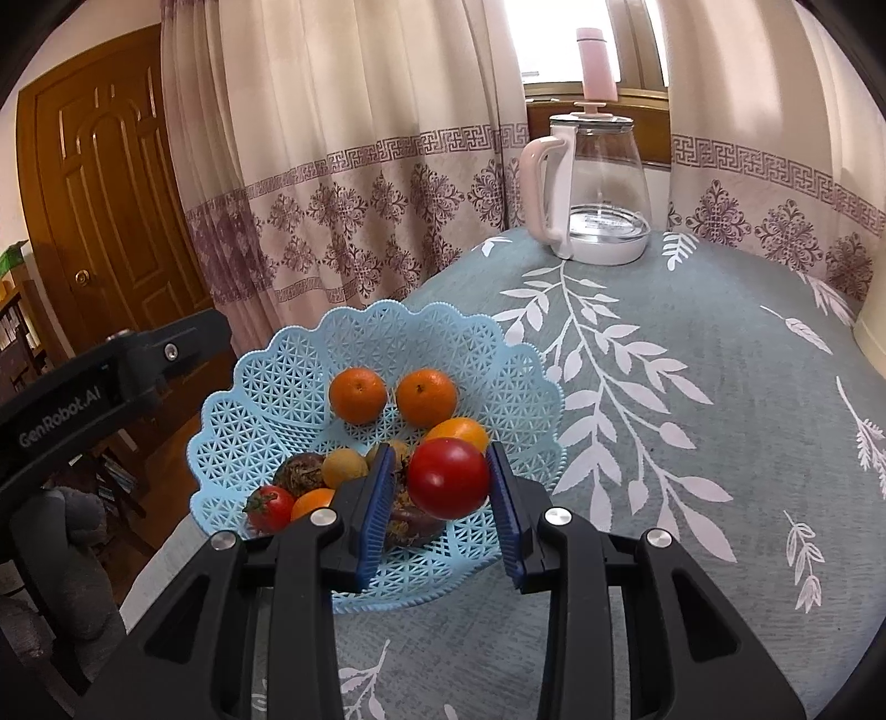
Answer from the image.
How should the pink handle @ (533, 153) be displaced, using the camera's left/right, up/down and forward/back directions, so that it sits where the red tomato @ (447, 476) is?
Left: 9.8 cm, down: 26.3 cm, back: 20.6 cm.
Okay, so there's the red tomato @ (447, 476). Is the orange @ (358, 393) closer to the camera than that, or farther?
Farther.
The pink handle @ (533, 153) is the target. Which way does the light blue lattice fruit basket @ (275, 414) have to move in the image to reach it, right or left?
Right.
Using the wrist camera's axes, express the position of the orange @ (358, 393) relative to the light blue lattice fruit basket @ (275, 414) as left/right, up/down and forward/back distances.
Right: 6.5 cm, up: 1.7 cm, back: 0.5 cm.
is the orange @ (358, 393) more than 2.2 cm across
Yep.
